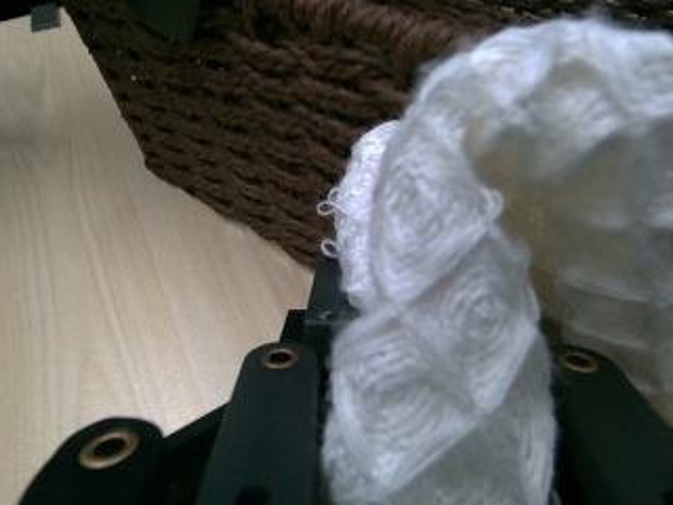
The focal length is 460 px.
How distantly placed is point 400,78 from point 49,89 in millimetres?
314

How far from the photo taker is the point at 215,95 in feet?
0.510

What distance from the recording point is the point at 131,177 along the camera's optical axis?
257 millimetres

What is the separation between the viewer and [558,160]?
2.41 inches

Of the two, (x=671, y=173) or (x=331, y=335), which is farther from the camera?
(x=331, y=335)

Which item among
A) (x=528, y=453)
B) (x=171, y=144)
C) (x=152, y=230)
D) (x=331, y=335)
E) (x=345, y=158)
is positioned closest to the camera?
(x=528, y=453)

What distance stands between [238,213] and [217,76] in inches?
2.95

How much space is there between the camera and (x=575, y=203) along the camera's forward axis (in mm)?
65

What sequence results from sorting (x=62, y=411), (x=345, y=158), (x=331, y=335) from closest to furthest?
1. (x=331, y=335)
2. (x=345, y=158)
3. (x=62, y=411)

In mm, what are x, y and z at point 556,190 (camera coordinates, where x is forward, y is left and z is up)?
(65, -32, 9)

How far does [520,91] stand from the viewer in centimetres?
5.9

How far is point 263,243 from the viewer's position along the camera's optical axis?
220mm

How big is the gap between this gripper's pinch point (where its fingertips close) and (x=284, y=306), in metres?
0.094

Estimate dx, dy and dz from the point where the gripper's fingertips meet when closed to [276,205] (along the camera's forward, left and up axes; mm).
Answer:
(70, 37, 25)

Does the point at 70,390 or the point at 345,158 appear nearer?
the point at 345,158

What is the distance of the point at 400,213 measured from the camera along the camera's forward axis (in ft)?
0.221

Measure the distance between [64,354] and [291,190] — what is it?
119mm

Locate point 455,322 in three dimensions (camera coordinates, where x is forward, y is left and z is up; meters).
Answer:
(0.061, -0.016, -0.009)

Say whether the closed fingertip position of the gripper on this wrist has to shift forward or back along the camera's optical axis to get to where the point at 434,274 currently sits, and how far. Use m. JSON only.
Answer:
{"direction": "back", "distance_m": 0.050}

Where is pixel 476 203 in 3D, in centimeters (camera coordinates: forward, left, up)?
(6.2, -1.9, 0.7)

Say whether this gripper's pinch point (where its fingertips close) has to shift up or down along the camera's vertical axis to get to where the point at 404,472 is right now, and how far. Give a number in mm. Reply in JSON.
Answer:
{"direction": "down", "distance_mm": 21}

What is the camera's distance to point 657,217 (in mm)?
64

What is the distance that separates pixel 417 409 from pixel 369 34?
0.257ft

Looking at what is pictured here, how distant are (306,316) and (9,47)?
408 mm

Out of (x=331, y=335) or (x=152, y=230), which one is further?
(x=152, y=230)

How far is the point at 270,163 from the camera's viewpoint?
0.534 feet
